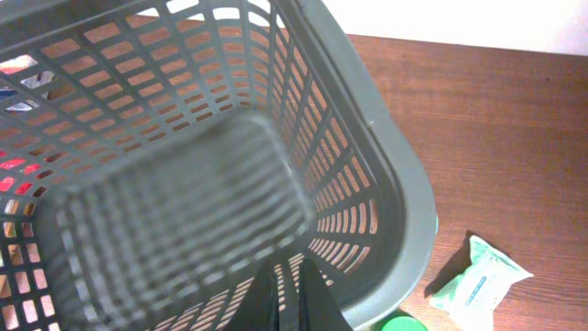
Out of the point at (451, 62) and the point at (404, 159), which one is the farther away?
point at (451, 62)
Taking depth into account, what's the distance between the point at (169, 279) and the point at (451, 62) in cm? Number only.
57.1
How far away from the viewer does the point at (392, 248) sit in cm? Number only.
17.1
Guess how far the point at (585, 102) is from the lens. Give it in cm. Number only.
50.9
Distance of the point at (509, 283) relative to the point at (404, 159) in cm? Number only.
36.1
